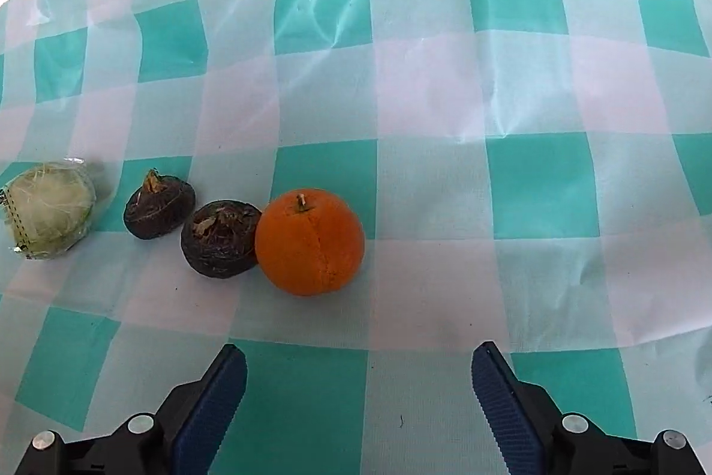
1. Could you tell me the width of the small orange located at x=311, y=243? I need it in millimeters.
43
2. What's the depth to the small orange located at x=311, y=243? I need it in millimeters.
134
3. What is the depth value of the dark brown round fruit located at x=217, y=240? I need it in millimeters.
150
